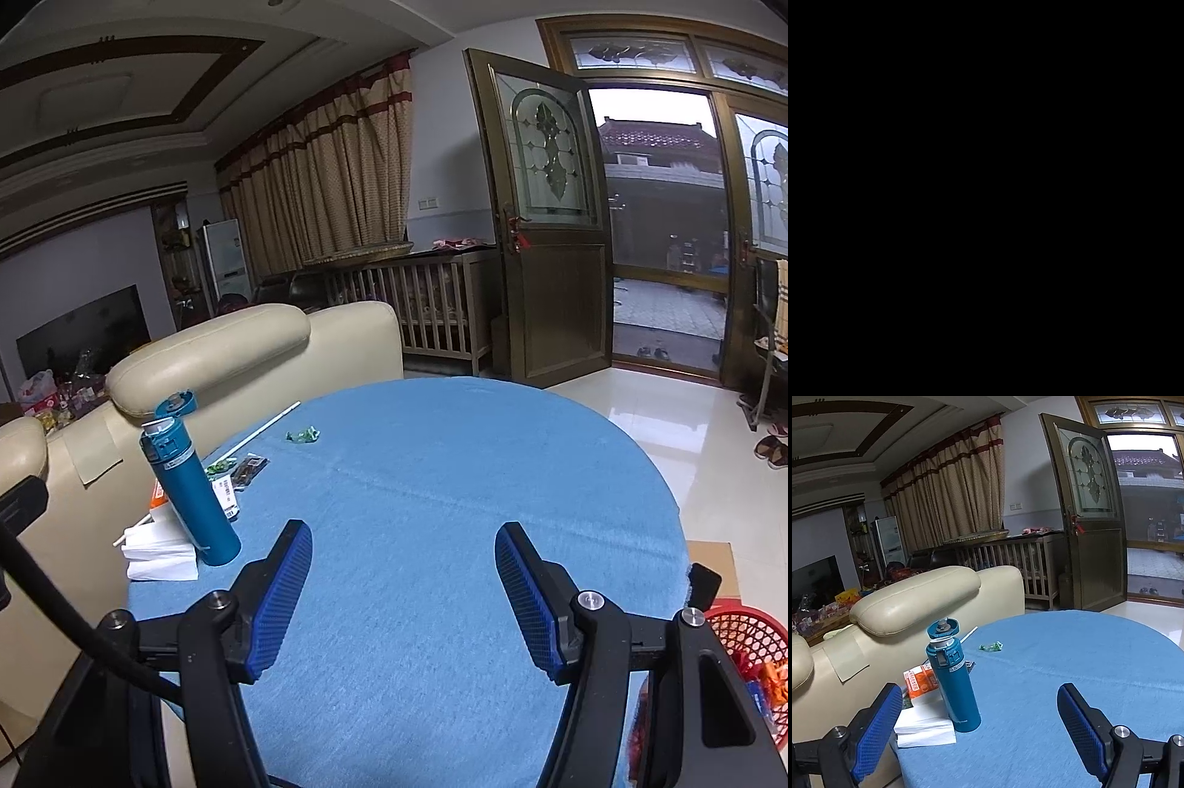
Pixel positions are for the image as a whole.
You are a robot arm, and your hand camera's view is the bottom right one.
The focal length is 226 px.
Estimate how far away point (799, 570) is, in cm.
290.3
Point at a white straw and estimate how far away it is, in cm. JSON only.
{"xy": [969, 633], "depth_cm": 88.3}
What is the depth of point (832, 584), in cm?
337.3
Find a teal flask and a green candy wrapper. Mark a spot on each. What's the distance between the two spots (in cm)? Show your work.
Teal flask: pixel (955, 682), depth: about 39.3 cm
Green candy wrapper: pixel (992, 646), depth: about 75.9 cm
Gap in the image plane: about 9.4 cm
Depth gap = 75.9 - 39.3 = 36.6 cm
Distance = sqrt(gap in the image plane^2 + depth gap^2) = sqrt(9.4^2 + 36.6^2) = 37.8 cm
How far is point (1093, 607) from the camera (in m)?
2.154
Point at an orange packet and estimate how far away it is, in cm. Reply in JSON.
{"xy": [920, 684], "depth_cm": 51.3}
